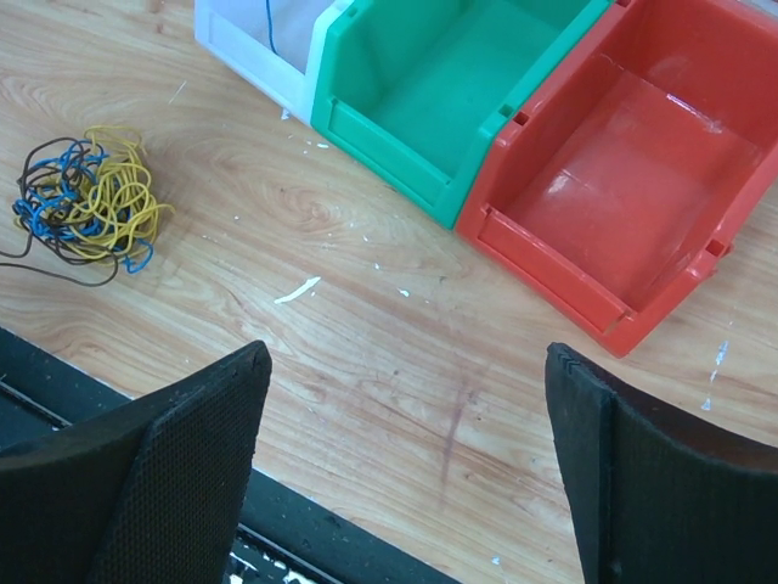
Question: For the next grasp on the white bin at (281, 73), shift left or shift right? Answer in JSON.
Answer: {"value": "left"}

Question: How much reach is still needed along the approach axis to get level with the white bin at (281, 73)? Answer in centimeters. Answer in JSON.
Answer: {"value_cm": 24.8}

